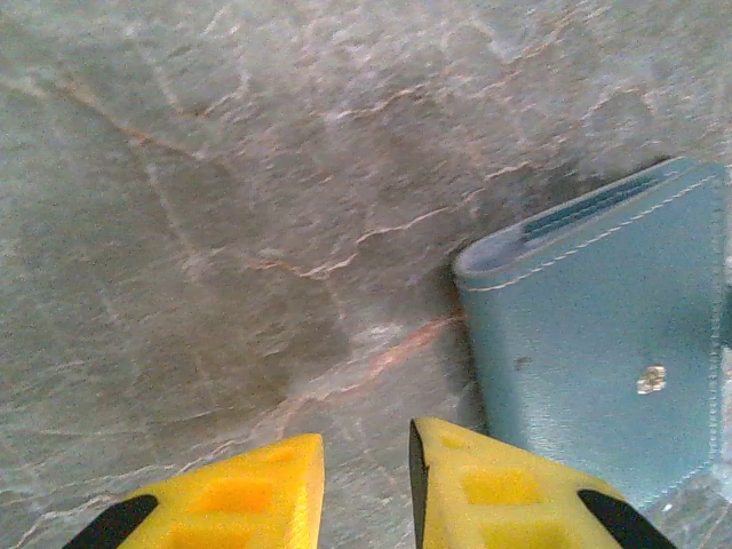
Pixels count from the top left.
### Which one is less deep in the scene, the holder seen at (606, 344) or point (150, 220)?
Point (150, 220).

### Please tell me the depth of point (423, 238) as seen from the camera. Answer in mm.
105mm.

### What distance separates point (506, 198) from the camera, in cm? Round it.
11cm.

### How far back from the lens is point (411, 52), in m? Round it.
0.09m.

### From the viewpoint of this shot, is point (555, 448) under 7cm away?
No.

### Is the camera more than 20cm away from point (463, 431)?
No.

